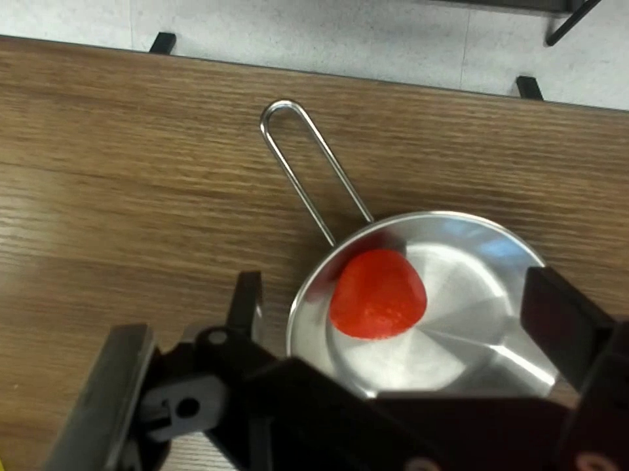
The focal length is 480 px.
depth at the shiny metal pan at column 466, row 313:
250 mm
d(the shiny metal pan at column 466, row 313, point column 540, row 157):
86 mm
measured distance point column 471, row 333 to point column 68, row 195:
217 mm
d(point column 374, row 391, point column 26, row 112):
225 mm
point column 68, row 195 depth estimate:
237 mm
